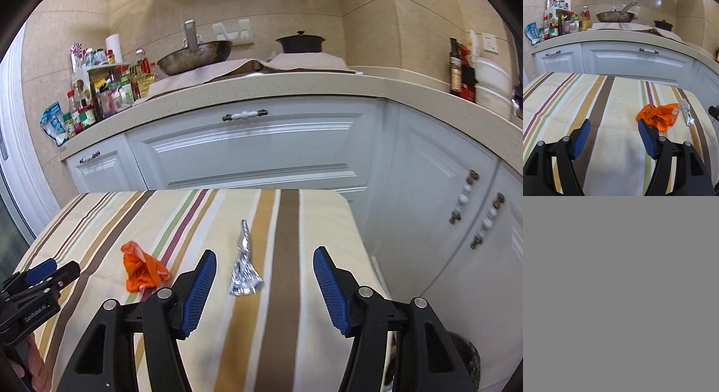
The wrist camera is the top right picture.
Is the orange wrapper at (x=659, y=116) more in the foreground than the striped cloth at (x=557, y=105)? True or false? true
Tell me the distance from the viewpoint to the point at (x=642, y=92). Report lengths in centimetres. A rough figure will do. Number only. 29
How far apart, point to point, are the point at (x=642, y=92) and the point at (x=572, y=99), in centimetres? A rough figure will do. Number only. 21
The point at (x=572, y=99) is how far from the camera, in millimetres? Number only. 240
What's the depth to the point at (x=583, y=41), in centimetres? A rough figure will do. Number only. 43
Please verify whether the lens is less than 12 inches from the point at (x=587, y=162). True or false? true
